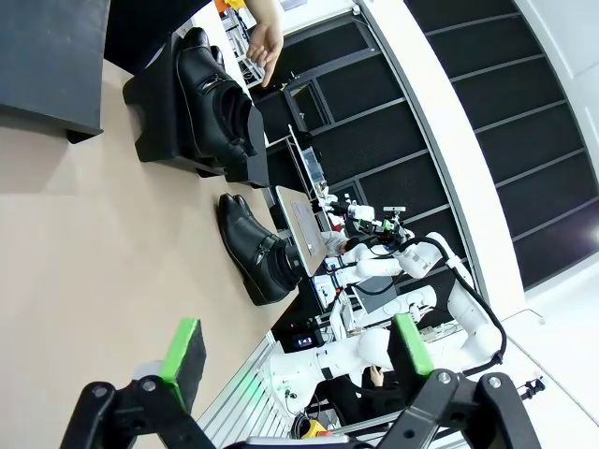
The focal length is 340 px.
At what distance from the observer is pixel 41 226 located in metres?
0.278

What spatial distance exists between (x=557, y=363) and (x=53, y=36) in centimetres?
435.4

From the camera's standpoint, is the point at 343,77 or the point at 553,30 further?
the point at 343,77

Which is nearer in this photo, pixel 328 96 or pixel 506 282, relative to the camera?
pixel 506 282

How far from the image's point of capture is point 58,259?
28.9 cm

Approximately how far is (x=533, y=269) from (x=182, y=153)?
16.214 feet

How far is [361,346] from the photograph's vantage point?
917mm

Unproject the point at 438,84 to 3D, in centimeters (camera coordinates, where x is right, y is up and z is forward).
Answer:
(198.6, 206.2, 423.3)

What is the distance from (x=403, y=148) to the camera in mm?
4752

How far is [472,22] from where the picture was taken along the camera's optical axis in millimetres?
4052

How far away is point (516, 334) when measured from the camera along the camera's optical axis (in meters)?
3.527

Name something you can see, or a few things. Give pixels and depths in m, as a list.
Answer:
- buckled shoes (252,252): 0.730 m

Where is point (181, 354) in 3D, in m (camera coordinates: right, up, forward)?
(-0.043, -0.046, 0.114)

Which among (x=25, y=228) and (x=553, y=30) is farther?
(x=553, y=30)

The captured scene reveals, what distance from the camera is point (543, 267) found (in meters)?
3.910

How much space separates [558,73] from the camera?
3550 mm

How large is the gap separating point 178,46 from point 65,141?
29.0 centimetres

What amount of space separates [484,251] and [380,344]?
392.6cm
